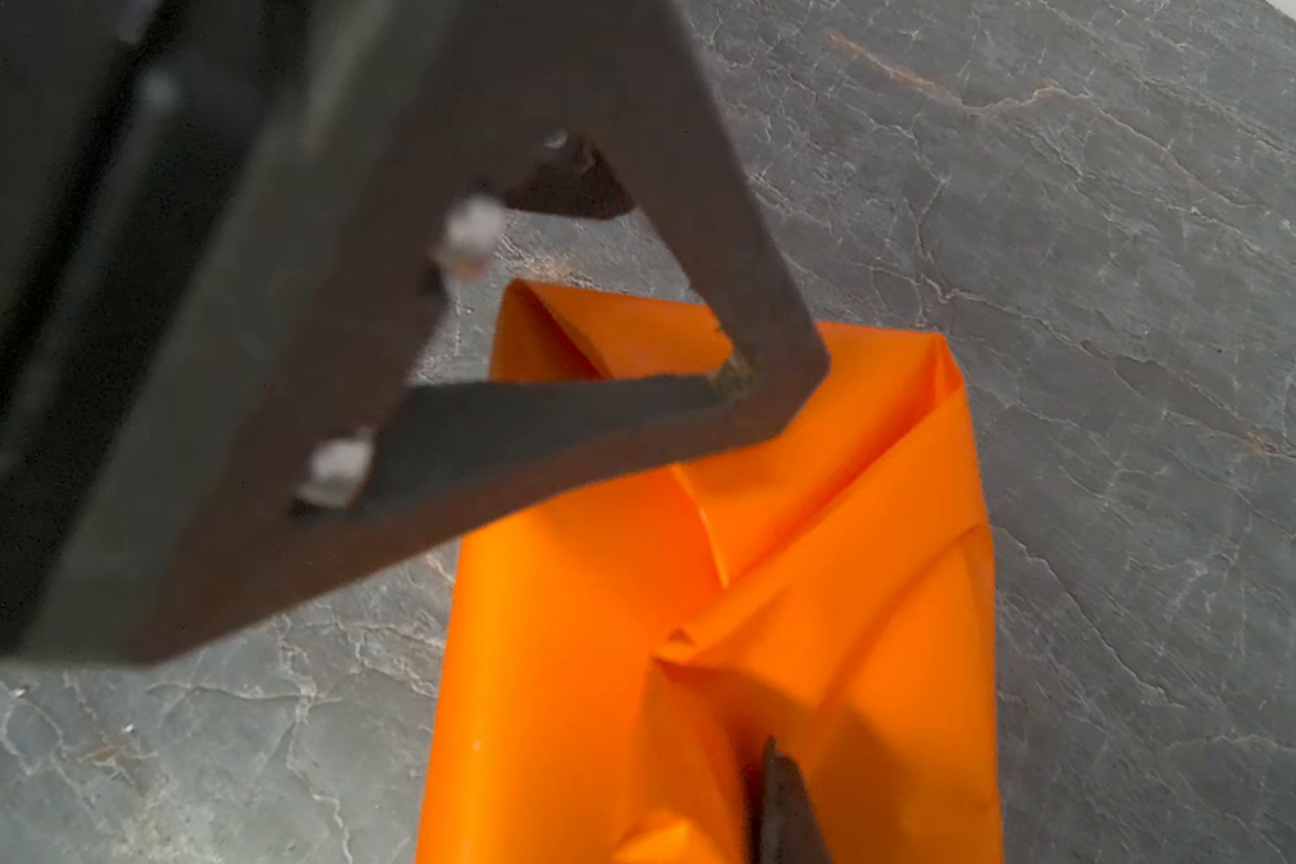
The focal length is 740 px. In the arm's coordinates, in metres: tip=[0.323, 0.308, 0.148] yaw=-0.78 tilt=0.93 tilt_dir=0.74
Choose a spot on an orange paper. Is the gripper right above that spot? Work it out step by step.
Orange paper: at (730, 601)
Where the gripper would land: (707, 784)
Gap right in the image: about -0.002 m
Gap up in the image: about 0.022 m
Image right, in the arm's axes = (cos(yaw), sin(yaw)) = (cos(-0.78), sin(-0.78)) = (0.711, -0.703)
Image up, in the arm's axes = (-sin(yaw), cos(yaw)) = (0.703, 0.711)
Move = gap right * image right + gap up * image up = -0.002 * (0.711, -0.703) + 0.022 * (0.703, 0.711) = (0.014, 0.017) m
New position = tip + move = (0.323, 0.308) + (0.014, 0.017) = (0.337, 0.325) m
Distance to move = sqrt(0.014^2 + 0.017^2) = 0.022 m
Lined up (within 0.02 m)? 0.022 >= 0.02, so no
